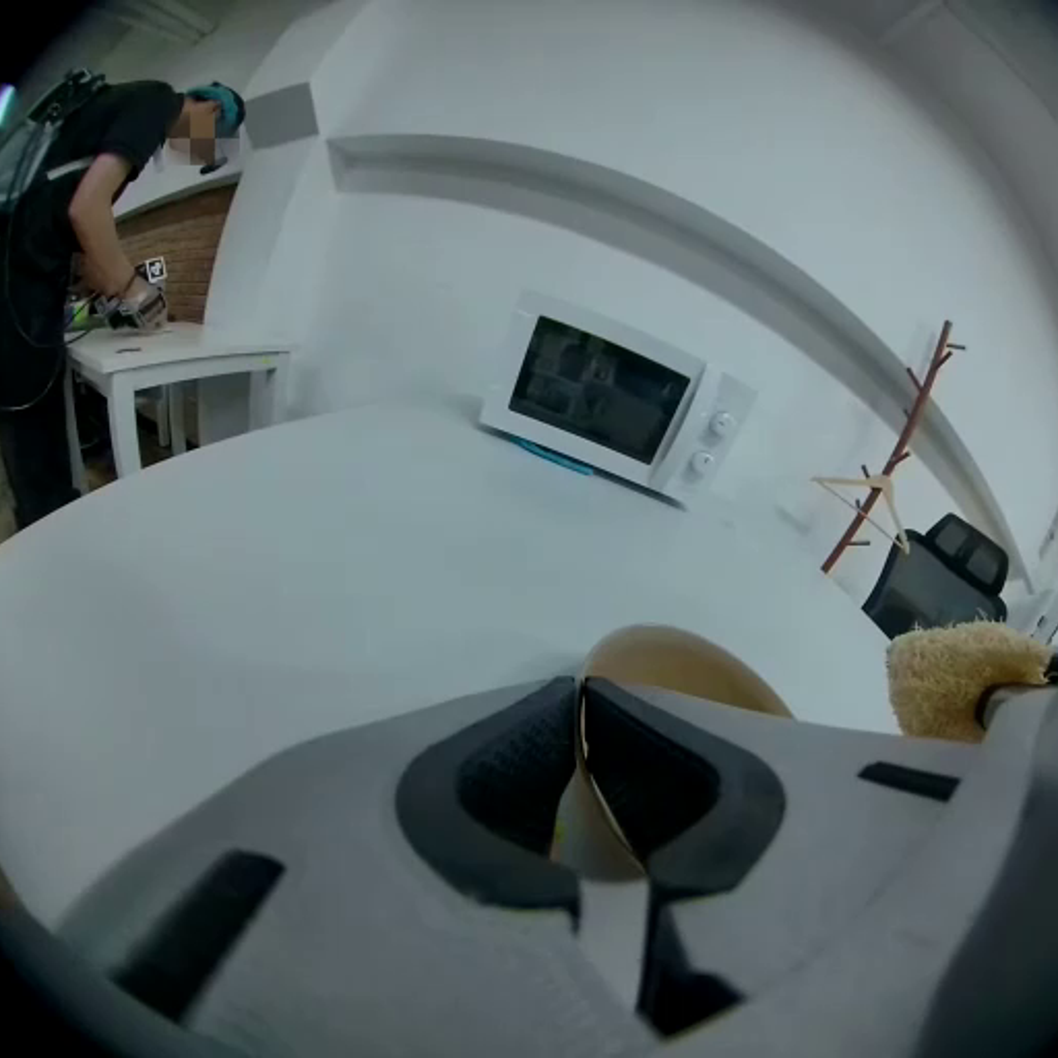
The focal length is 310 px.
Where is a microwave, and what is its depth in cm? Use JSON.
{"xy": [587, 387], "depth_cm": 48.2}
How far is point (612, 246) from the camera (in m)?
0.729
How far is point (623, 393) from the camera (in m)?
0.483
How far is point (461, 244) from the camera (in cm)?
71.2
